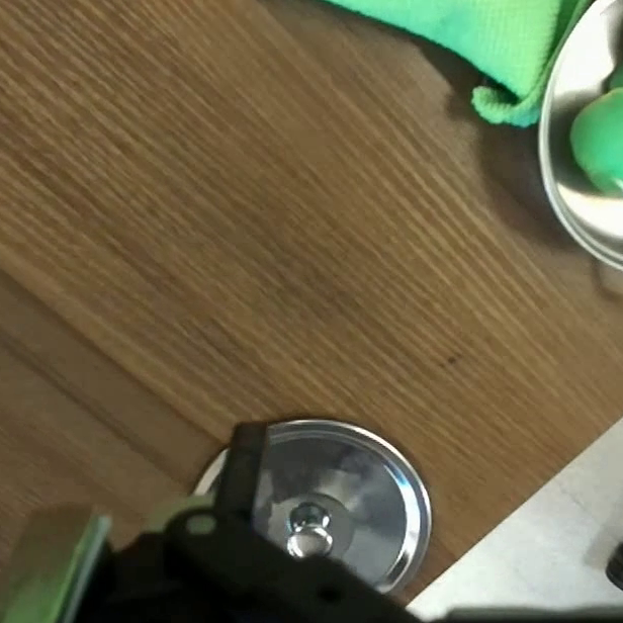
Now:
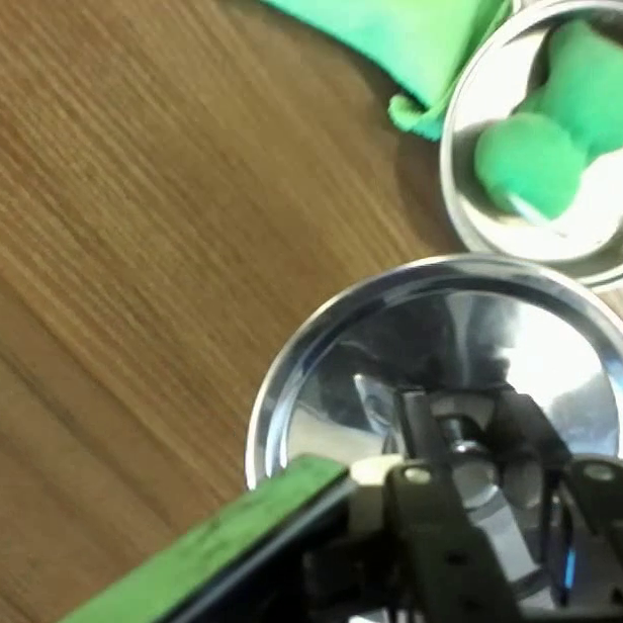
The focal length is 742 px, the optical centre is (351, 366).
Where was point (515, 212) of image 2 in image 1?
out of view
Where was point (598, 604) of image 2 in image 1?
on the gripper
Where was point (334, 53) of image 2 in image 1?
[401, 43]
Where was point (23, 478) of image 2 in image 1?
[122, 526]
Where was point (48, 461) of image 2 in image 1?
[145, 506]
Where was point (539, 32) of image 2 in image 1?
out of view
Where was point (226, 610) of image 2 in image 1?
on the gripper
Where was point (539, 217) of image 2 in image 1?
out of view
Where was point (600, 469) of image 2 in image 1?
moved
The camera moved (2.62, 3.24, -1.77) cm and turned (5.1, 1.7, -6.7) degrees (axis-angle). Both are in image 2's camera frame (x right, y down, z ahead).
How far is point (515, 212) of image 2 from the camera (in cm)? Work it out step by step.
Same point in image 1: out of view, so can't triangulate
Depth by eye ≈ 26.8 cm
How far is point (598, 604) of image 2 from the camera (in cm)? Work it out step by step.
Same point in image 1: it moves with the camera, so can't triangulate
Depth by eye ≈ 10.3 cm
